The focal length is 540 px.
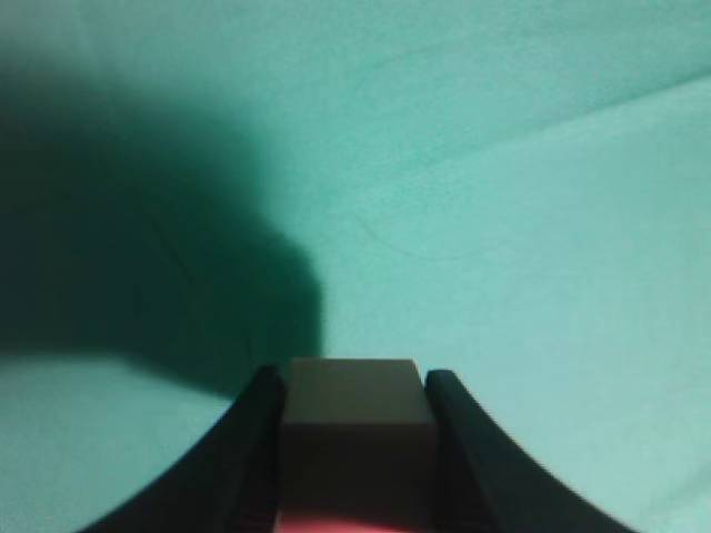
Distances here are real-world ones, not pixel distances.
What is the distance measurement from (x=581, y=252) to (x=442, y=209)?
51mm

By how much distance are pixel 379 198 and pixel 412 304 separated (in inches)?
1.35

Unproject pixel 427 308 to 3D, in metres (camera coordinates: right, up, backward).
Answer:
(0.021, -0.019, -0.164)

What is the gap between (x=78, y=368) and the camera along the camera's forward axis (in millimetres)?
140

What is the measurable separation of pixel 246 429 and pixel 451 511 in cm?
3.8

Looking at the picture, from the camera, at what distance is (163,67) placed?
0.432 feet

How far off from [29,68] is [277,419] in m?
0.097

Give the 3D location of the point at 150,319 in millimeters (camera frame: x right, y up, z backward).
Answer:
(-54, -19, -142)

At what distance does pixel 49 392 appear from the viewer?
0.140 m

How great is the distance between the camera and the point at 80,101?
0.129m

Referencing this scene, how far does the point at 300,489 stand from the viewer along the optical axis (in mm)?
98

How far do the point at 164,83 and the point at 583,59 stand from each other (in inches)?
4.59

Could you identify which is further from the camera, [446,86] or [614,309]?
[614,309]

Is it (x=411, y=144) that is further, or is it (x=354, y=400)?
(x=411, y=144)

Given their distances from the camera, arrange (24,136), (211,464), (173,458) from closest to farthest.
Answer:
(211,464), (24,136), (173,458)

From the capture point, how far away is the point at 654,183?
175mm

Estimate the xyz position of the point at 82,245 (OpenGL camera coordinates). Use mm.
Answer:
(-67, 0, -135)

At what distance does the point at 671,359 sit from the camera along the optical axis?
193mm

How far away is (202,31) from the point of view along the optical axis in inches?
5.23

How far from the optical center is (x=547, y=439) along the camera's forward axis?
0.187 m

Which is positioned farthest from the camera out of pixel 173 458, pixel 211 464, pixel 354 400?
pixel 173 458

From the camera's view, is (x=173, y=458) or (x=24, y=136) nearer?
(x=24, y=136)

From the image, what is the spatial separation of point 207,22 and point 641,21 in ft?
0.406
